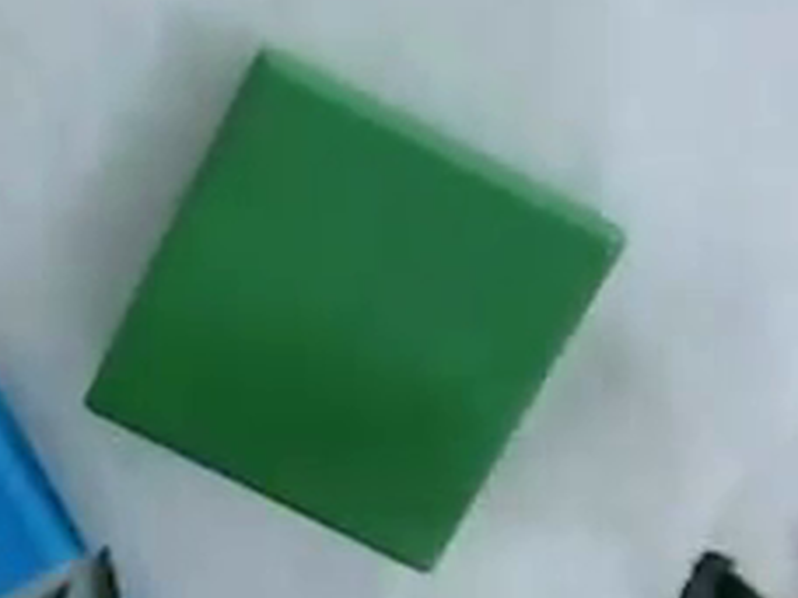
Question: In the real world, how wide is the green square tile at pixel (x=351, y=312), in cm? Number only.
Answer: 3.6

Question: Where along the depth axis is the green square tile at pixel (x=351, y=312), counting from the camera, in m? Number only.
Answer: 0.138

